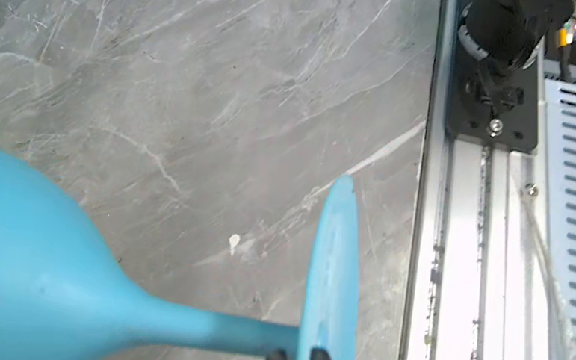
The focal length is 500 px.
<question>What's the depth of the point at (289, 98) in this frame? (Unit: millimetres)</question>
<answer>Its depth is about 411 millimetres.</answer>
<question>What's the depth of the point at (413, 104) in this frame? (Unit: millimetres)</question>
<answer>Its depth is about 409 millimetres.</answer>
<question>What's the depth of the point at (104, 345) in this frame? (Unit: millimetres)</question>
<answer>Its depth is about 109 millimetres.</answer>
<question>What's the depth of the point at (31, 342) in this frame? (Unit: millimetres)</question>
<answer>Its depth is about 104 millimetres.</answer>
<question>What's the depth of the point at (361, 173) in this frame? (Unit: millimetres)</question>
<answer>Its depth is about 387 millimetres.</answer>
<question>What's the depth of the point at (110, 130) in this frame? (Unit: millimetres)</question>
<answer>Its depth is about 399 millimetres.</answer>
